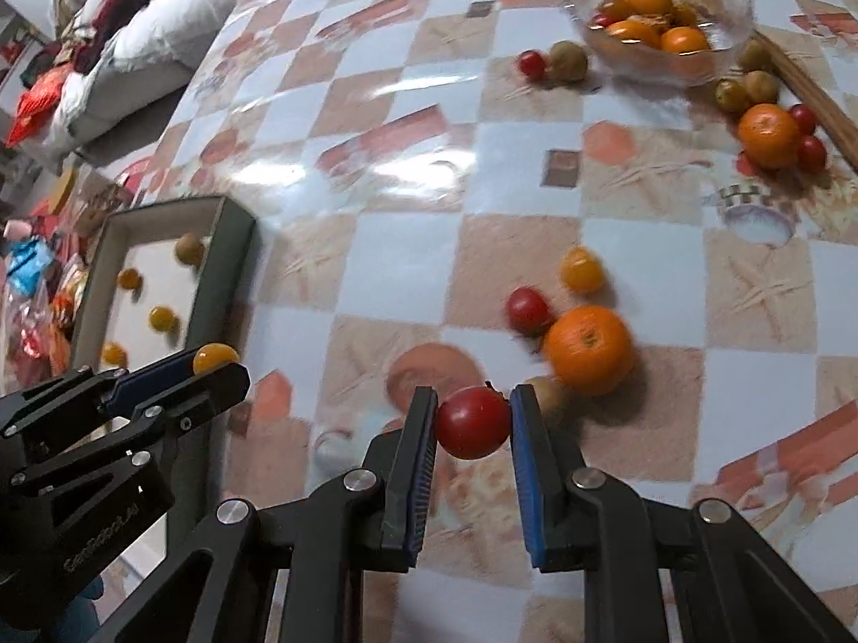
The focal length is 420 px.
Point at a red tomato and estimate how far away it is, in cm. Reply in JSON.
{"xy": [475, 418], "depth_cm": 11.1}
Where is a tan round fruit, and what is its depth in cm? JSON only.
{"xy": [761, 86], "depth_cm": 18.3}
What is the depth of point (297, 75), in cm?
31.9
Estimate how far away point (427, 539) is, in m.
0.183
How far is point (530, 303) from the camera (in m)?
0.188
